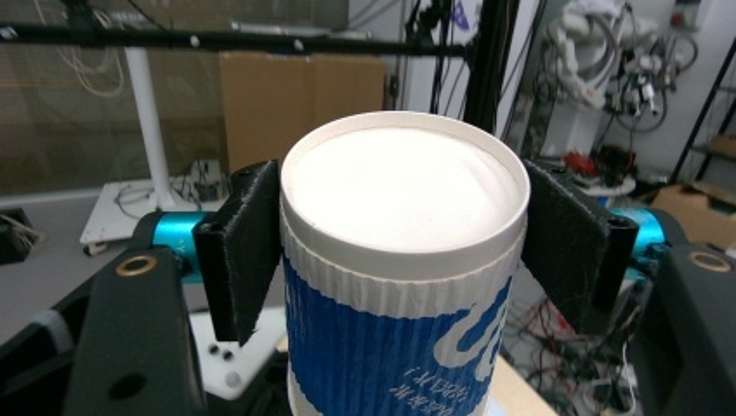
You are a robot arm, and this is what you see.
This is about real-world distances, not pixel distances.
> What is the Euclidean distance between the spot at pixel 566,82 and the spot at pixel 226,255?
Between the spot at pixel 566,82 and the spot at pixel 226,255, the distance is 2.73 m.
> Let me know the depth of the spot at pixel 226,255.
Seen from the camera, the spot at pixel 226,255 lies at a depth of 0.07 m.
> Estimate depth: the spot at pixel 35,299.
The photo places the spot at pixel 35,299 at a depth of 1.41 m.
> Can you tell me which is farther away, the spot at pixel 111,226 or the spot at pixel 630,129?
Measured from the camera, the farther of the spot at pixel 111,226 and the spot at pixel 630,129 is the spot at pixel 630,129.
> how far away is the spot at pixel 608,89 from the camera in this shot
The spot at pixel 608,89 is at a depth of 2.52 m.
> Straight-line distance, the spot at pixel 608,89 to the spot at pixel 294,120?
As the crow flies, the spot at pixel 608,89 to the spot at pixel 294,120 is 2.15 m.
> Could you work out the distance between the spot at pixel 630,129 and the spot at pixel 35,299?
The distance separating the spot at pixel 630,129 and the spot at pixel 35,299 is roughly 3.79 m.
